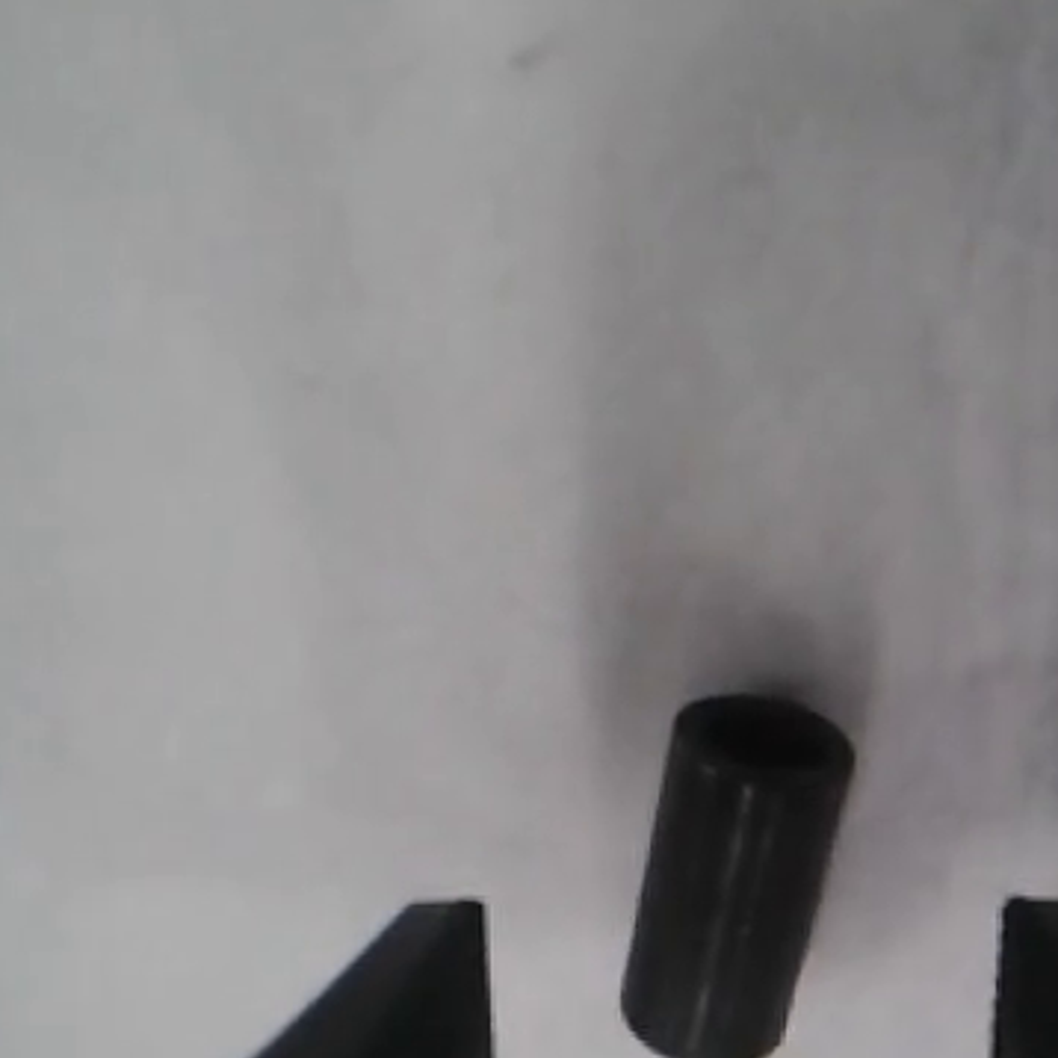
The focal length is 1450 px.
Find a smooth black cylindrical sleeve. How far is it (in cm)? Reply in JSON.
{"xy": [731, 879], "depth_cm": 13.8}
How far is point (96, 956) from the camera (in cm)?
17.9
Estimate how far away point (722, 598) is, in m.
0.150
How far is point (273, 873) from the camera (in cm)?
17.1
